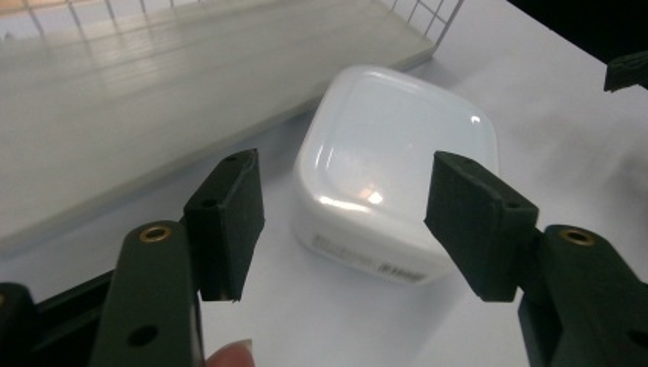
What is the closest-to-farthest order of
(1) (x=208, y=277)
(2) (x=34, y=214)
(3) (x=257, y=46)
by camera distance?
1. (1) (x=208, y=277)
2. (2) (x=34, y=214)
3. (3) (x=257, y=46)

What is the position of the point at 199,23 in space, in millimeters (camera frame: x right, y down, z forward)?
(-110, -141, 290)

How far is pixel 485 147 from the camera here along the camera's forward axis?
20.3 centimetres

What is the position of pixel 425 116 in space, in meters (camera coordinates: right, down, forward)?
(0.064, -0.042, 0.208)

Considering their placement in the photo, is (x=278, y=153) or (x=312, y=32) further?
(x=312, y=32)

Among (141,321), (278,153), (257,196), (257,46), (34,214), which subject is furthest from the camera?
(257,46)

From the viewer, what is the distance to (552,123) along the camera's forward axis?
1.130ft

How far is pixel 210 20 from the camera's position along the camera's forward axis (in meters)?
0.29

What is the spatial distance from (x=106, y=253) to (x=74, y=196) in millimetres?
37

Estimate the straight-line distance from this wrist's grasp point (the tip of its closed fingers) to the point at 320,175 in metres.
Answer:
0.06

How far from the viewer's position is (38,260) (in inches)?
6.99

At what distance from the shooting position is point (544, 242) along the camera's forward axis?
7.1cm

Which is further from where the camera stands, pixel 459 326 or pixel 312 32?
pixel 312 32

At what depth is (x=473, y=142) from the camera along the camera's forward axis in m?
0.20

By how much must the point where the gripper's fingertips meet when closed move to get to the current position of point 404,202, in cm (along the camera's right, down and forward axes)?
(3.1, 0.8, 5.7)

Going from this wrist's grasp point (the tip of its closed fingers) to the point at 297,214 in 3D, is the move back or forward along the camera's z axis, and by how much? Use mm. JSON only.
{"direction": "forward", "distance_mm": 74}

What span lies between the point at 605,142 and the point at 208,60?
402mm

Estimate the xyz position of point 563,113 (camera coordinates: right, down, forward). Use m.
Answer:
(0.260, -0.076, 0.358)

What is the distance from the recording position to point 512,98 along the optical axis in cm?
35.3

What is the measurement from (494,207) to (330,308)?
14.1 centimetres

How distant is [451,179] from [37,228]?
0.21 m

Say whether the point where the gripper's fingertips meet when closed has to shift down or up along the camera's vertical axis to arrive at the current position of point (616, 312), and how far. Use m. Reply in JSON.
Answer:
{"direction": "down", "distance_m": 0.019}

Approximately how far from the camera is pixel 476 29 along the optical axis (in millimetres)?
419

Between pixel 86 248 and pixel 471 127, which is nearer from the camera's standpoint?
pixel 86 248

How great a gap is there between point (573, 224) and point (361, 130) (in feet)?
0.70

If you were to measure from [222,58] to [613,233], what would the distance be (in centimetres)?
36.0

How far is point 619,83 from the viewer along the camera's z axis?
0.850 feet
